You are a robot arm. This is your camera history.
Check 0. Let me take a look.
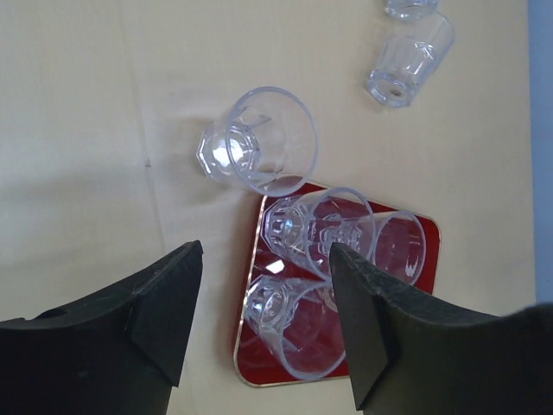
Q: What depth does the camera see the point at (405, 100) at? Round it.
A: roughly 32 cm
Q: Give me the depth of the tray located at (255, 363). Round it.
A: roughly 27 cm
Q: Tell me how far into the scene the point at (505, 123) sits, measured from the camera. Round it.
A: roughly 49 cm
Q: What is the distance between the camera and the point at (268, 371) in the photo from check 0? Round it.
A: roughly 27 cm
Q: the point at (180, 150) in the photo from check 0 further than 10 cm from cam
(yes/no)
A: yes
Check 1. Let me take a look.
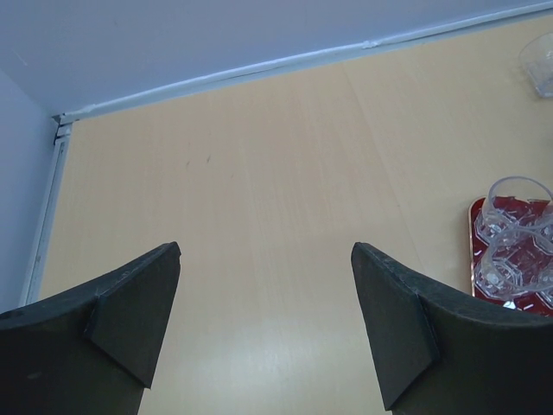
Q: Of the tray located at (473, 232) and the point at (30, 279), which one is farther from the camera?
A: the point at (30, 279)
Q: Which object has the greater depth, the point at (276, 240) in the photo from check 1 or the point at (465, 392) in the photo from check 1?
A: the point at (276, 240) in the photo from check 1
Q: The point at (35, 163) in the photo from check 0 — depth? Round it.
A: roughly 19 cm
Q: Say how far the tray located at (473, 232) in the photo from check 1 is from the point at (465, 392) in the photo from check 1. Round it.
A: roughly 39 cm
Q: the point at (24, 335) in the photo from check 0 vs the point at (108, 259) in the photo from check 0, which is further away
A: the point at (108, 259) in the photo from check 0
